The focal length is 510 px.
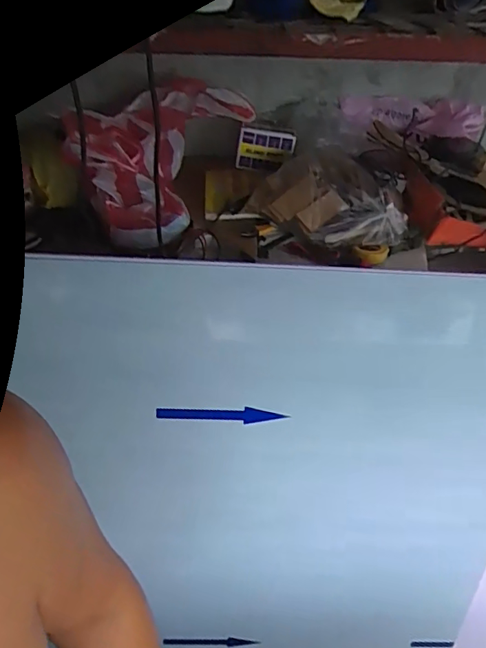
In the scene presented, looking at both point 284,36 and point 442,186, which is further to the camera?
point 442,186

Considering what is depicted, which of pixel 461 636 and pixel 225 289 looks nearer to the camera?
pixel 225 289

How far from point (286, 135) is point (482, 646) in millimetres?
1274

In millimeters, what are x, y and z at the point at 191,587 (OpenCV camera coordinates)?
(-107, 544, 1058)

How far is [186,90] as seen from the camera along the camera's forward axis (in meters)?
0.997

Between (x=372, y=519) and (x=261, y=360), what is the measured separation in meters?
0.460

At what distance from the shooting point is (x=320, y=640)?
1223 millimetres

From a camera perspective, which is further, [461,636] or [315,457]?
[461,636]

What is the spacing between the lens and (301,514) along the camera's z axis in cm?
102.1

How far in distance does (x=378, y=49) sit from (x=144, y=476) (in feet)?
2.446

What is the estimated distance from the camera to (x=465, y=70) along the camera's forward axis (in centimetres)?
102.8

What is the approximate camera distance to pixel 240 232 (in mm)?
877

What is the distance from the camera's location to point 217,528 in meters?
1.000

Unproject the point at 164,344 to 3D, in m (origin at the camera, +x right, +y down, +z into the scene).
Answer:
(-0.122, 0.031, 0.792)

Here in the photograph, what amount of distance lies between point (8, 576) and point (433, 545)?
3.377ft

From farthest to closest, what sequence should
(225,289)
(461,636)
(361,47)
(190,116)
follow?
(461,636) → (190,116) → (225,289) → (361,47)

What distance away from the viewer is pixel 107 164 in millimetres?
890

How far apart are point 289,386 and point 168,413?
0.683ft

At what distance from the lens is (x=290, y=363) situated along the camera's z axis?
83.9cm

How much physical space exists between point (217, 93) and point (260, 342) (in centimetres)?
49.0

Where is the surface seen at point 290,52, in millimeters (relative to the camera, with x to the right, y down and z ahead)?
(57, -323, 611)

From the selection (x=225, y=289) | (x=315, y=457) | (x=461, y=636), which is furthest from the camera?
(x=461, y=636)

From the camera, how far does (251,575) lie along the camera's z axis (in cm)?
109.8
